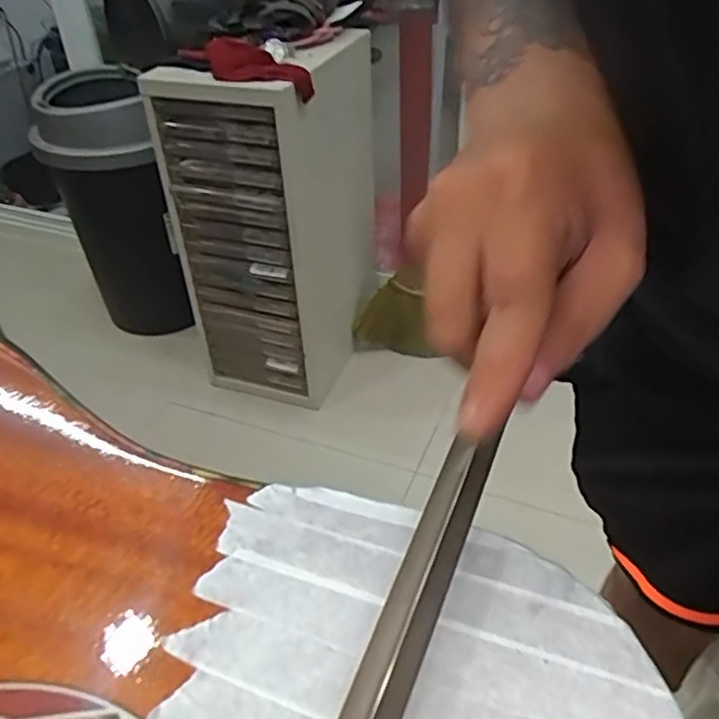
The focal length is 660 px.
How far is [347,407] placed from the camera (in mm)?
1550

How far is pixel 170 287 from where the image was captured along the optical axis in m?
1.789

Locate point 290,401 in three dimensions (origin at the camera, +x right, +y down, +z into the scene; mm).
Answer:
(-159, 98, 1529)

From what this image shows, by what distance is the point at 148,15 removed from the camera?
1803 mm

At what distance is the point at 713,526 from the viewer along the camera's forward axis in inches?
16.59

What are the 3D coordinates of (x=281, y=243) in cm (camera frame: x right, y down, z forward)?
(-15.0, -22.4, 127.7)

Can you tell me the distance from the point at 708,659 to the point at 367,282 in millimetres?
1186

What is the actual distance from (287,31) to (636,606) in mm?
1097

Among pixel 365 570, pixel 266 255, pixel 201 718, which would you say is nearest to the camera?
pixel 201 718

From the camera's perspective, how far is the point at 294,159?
1174 millimetres

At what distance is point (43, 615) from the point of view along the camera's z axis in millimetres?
180

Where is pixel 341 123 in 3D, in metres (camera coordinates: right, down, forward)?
(-0.036, -0.471, 1.325)

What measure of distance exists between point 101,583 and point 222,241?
4.008 ft

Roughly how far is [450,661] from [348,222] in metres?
1.366

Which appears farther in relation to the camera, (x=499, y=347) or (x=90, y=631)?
(x=499, y=347)

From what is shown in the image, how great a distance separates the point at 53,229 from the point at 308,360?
1406 mm

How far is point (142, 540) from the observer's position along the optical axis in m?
0.200

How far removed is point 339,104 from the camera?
1297 mm

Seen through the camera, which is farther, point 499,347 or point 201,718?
point 499,347

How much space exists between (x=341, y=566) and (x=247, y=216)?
1177 mm

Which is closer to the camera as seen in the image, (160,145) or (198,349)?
(160,145)

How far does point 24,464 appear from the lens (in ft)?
0.735

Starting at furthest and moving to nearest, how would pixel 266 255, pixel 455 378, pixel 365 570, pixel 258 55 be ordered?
pixel 455 378 → pixel 266 255 → pixel 258 55 → pixel 365 570
